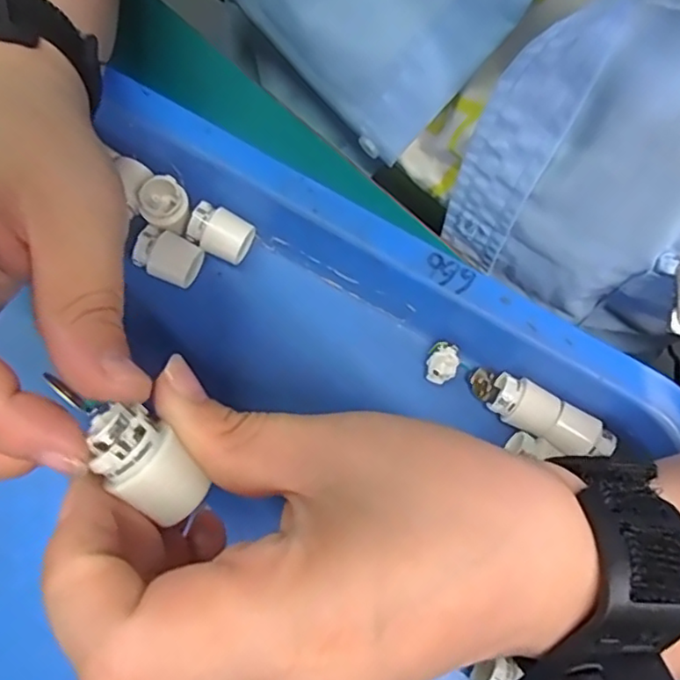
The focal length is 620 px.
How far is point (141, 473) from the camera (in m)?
0.146
